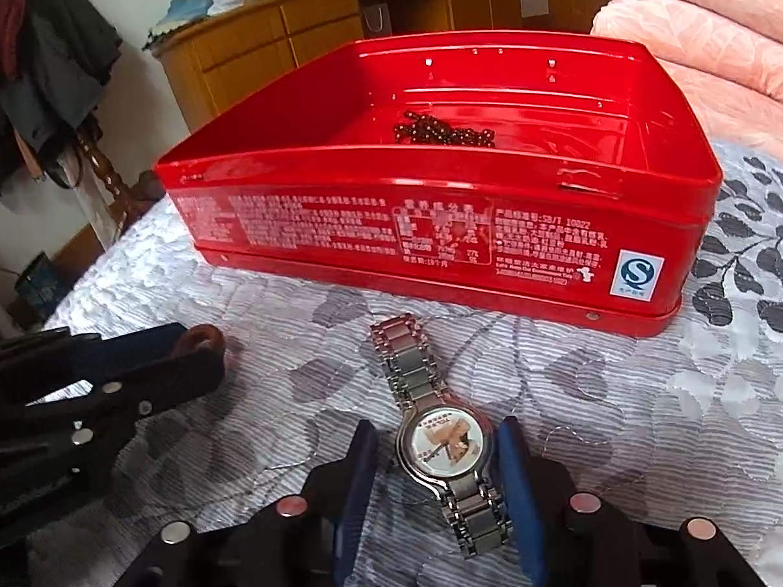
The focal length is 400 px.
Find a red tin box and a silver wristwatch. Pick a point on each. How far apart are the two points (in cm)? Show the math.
Red tin box: at (586, 211), depth ~ 10.8 cm
Silver wristwatch: at (445, 443), depth ~ 11.8 cm
Difference in the image plane ~ 8.0 cm
Depth difference = 11.8 - 10.8 = 1.0 cm
Total distance = sqrt(difference in the image plane**2 + depth difference**2) = sqrt(8.0**2 + 1.0**2) = 8.1 cm
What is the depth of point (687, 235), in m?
0.101
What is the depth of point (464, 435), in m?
0.119
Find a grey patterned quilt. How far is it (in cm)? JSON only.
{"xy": [767, 413], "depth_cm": 10.9}
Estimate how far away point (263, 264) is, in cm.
18.5
